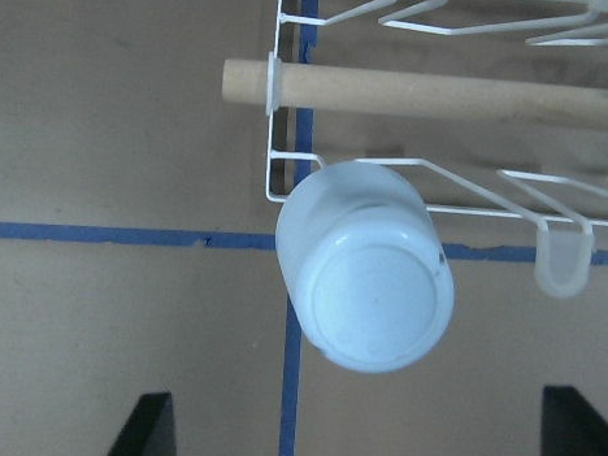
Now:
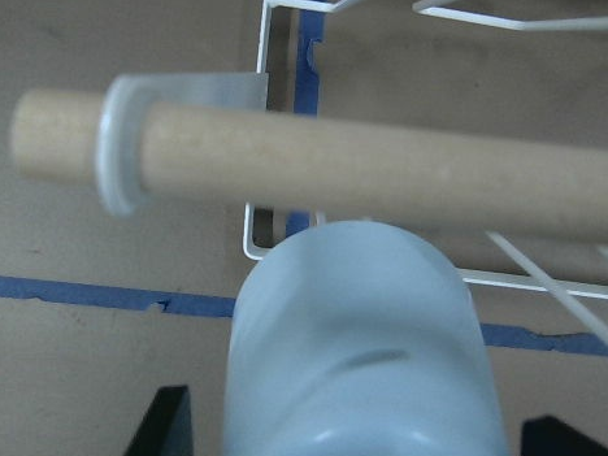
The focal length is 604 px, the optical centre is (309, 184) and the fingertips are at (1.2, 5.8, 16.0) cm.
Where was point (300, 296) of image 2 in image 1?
[329, 190]
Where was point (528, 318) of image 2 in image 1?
[466, 237]
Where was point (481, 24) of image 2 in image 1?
[423, 31]
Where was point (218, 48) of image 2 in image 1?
[244, 51]
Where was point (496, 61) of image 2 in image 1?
[435, 57]
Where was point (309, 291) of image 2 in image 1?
[334, 188]
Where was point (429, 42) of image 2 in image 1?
[389, 45]
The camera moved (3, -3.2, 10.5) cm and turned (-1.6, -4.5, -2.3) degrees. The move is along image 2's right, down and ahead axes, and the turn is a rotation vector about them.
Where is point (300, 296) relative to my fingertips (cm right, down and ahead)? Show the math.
In image 1: (329, 190)
Lens distortion: small
Without the rotation = (329, 190) rotated by (1.6, 4.5, 2.3) degrees = (377, 175)
Parallax in y = 175 − 296 = -121 px
Pixels from centre = 175 − 184 = -9 px
Depth = (focal length × move down − pixels from centre × move ahead) ÷ parallax = (604 × (-3.2) − (-9) × 10.5) ÷ (-121) = (-1932.8 − (-94.5)) ÷ (-121) = -1838.3 ÷ (-121) = 15.2 cm
Right of the camera = (x − centre x) × depth ÷ focal length = (300 − 309) × 15.2 ÷ 604 = -0.2 cm
Down from the camera = (y − centre y) × depth ÷ focal length = (296 − 184) × 15.2 ÷ 604 = 2.8 cm
From the fingertips = (right, down, depth) − fingertips = (-0.2, 2.8, 15.2) − (1.2, 5.8, 16.0) = (-1.4, -3.0, -0.8) cm
If I closed now, would that point be between the fingertips? no
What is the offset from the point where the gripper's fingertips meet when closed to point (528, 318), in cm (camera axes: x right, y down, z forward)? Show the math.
In image 1: (466, 237)
Lens distortion: small
Without the rotation = (466, 237) rotated by (1.6, 4.5, 2.3) degrees = (515, 228)
Parallax in y = 228 − 318 = -90 px
Pixels from centre = 228 − 184 = 44 px
Depth = (focal length × move down − pixels from centre × move ahead) ÷ parallax = (604 × (-3.2) − 44 × 10.5) ÷ (-90) = (-1932.8 − 462) ÷ (-90) = -2394.8 ÷ (-90) = 26.6 cm
Right of the camera = (x − centre x) × depth ÷ focal length = (528 − 309) × 26.6 ÷ 604 = 9.6 cm
Down from the camera = (y − centre y) × depth ÷ focal length = (318 − 184) × 26.6 ÷ 604 = 5.9 cm
From the fingertips = (right, down, depth) − fingertips = (9.6, 5.9, 26.6) − (1.2, 5.8, 16.0) = (8.4, 0.1, 10.6) cm
If I closed now, would that point be between the fingertips? no
